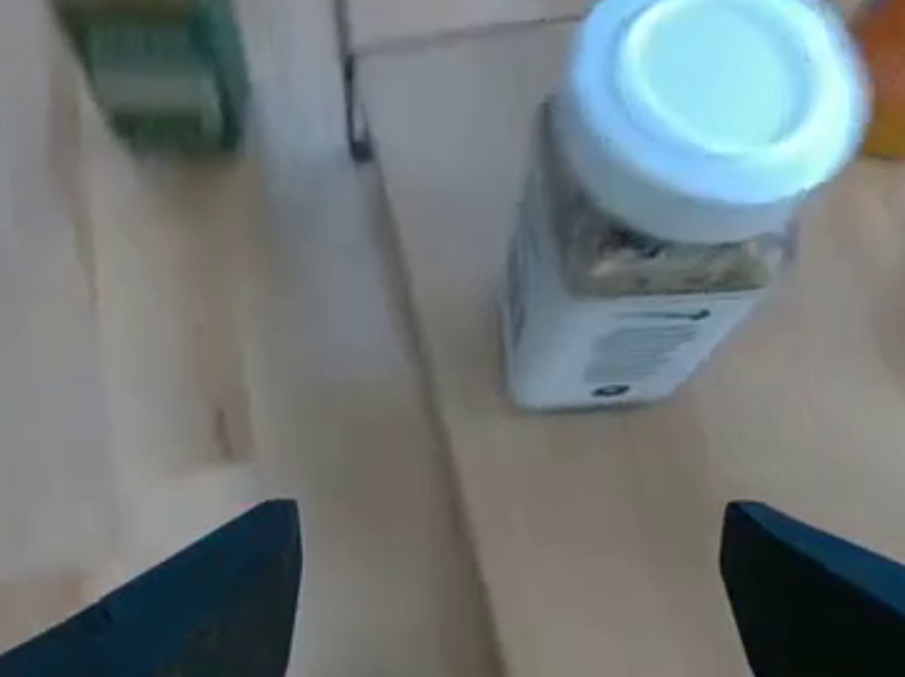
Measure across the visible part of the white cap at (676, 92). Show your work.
Real size ~ 4.4 cm
Opposite edges: (571, 61), (856, 146)
Size in pixels = sqrt((856 - 571)**2 + (146 - 61)**2) = 297 px
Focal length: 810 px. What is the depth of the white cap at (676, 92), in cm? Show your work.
Depth = focal length * real size / size in pixels = 810 * 4.4 / 297 = 12.0 cm
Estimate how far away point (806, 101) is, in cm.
12.1
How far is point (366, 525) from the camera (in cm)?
24.7
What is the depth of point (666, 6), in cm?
12.3
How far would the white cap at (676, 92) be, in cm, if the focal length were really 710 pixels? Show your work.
Depth = focal length * real size / size in pixels = 710 * 4.4 / 297 = 10.5 cm
